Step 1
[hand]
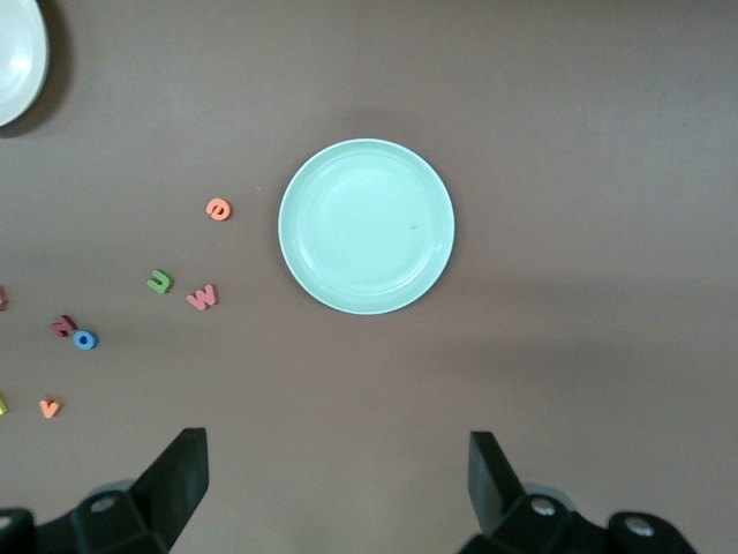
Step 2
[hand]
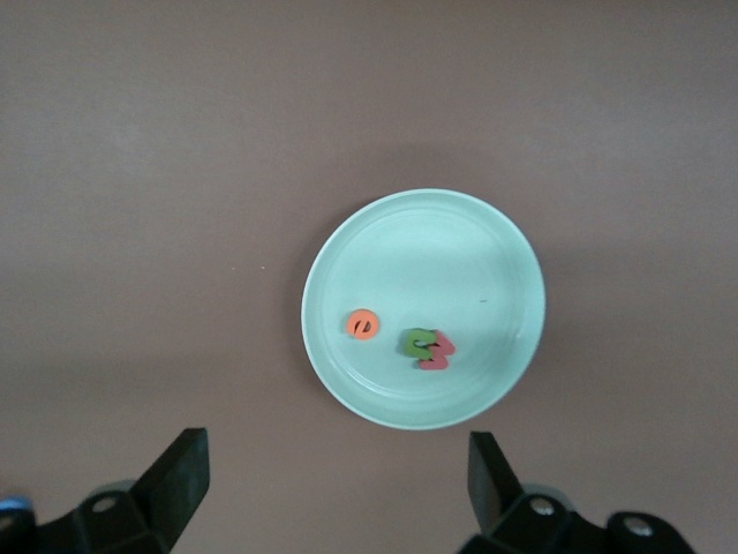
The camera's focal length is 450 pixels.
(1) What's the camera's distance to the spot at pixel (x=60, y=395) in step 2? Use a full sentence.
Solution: Measured from the camera, the spot at pixel (x=60, y=395) in step 2 is 36.3 centimetres away.
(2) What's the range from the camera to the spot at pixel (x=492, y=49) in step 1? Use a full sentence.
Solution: The z-distance from the camera to the spot at pixel (x=492, y=49) in step 1 is 48.2 centimetres.
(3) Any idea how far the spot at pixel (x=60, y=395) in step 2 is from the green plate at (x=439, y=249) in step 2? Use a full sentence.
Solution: The spot at pixel (x=60, y=395) in step 2 and the green plate at (x=439, y=249) in step 2 sit about 33.4 centimetres from each other.
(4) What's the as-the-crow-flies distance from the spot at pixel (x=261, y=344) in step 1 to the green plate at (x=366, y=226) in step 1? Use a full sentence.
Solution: distance from the spot at pixel (x=261, y=344) in step 1 to the green plate at (x=366, y=226) in step 1 is roughly 20.1 centimetres
